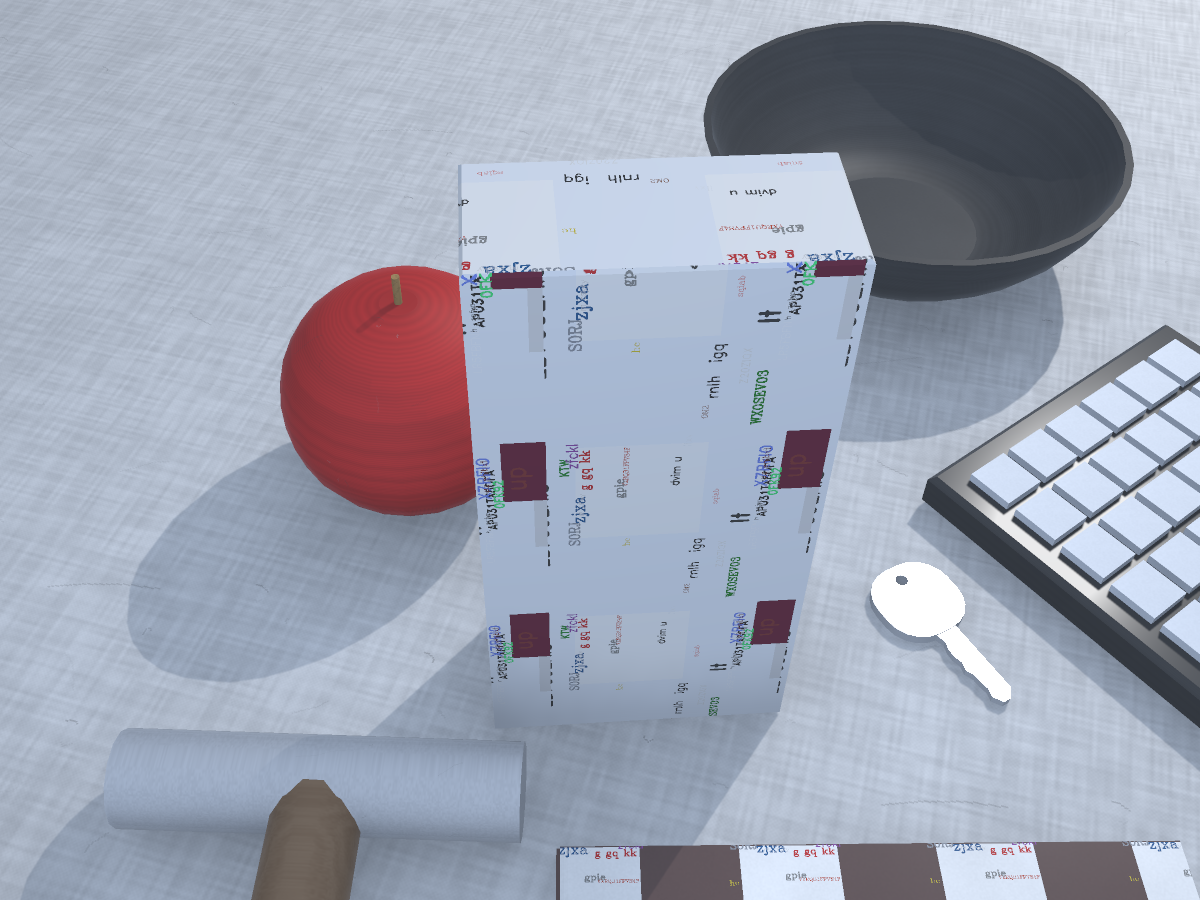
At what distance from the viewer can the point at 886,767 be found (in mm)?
385

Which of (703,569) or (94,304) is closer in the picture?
(703,569)

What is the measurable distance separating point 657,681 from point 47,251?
0.323 m

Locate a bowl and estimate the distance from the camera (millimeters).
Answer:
(935, 147), 578 millimeters

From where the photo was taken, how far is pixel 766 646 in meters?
0.369

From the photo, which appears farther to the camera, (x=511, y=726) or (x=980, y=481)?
(x=980, y=481)

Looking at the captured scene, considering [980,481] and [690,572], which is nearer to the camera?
[690,572]

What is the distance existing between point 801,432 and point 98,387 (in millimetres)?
292

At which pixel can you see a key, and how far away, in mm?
(933, 619), 416 mm

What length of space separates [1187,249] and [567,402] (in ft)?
1.202

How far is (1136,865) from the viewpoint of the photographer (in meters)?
0.354

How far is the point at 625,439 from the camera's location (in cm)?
30.3

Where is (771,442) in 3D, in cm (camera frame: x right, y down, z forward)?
(4.0, -0.2, 30.7)

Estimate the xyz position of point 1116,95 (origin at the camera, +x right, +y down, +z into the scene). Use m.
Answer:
(0.244, -0.168, 0.628)

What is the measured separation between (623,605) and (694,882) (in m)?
0.075

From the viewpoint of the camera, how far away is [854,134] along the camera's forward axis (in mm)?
581

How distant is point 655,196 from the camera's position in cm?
28.3

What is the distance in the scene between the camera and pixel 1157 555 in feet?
1.371

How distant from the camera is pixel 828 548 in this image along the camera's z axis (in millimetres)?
439
